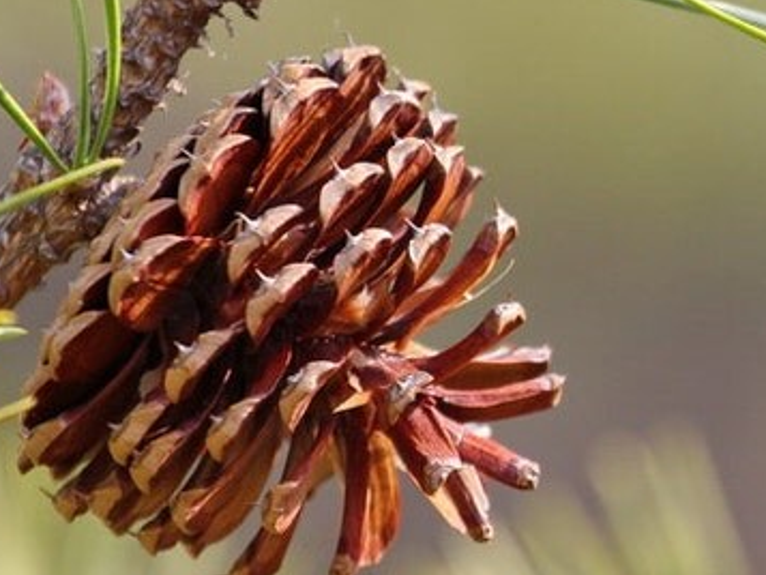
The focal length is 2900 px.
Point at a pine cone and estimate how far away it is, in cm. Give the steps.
Pixel: (286, 331)
Edges: (114, 528), (453, 116)
Size in the image = √((453 − 114)² + (528 − 116)²) = 534 px
Physical size ≈ 5.2 cm
Distance = focal length × physical size / size in the image = 2900 × 5.2 / 534 = 28.2 cm
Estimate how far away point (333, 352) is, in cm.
28.6
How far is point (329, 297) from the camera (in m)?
0.282
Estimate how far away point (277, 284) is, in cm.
27.4
